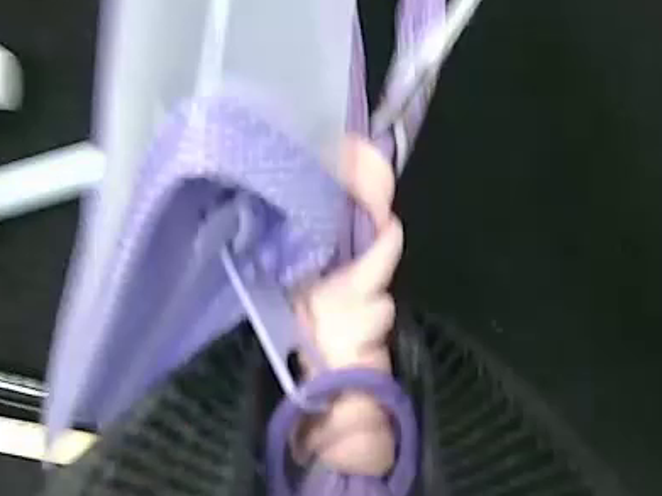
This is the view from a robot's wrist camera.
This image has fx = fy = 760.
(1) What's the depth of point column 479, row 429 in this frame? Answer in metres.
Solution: 0.099
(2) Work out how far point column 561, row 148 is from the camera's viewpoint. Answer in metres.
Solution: 0.281
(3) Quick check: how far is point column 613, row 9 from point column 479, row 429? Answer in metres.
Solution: 0.236
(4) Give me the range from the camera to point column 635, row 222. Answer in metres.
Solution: 0.280
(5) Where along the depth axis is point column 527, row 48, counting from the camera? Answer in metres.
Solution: 0.282
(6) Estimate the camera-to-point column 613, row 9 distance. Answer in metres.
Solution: 0.283
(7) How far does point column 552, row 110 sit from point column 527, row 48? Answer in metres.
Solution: 0.026
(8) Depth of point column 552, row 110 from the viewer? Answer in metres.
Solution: 0.281
